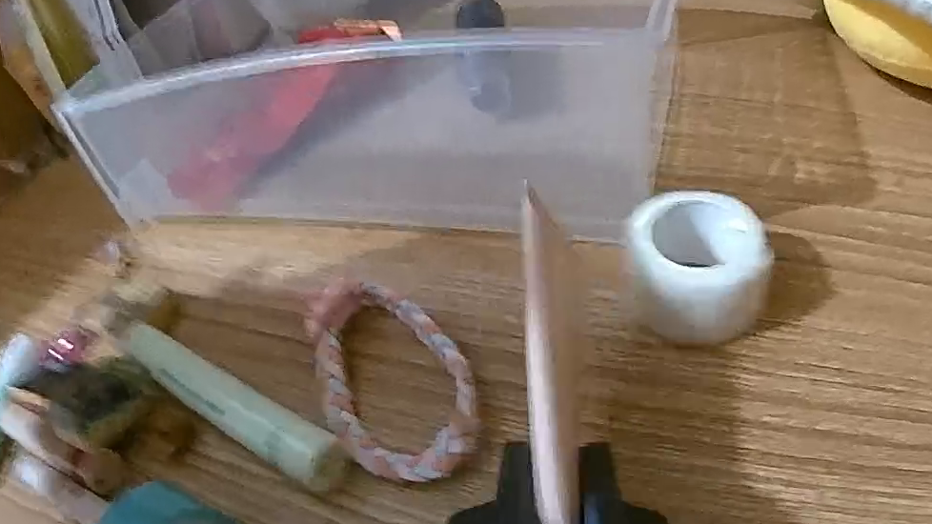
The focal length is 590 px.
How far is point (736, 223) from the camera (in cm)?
15.5
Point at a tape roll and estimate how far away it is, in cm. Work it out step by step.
Location: (698, 250)
Edges: (699, 191), (699, 344)
Span in pixels = 344 - 191 = 153 px
Actual span ~ 4.2 cm
Depth = focal length * actual span / span in pixels = 590 * 4.2 / 153 = 16.2 cm
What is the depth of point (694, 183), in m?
0.202
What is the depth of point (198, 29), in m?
0.254
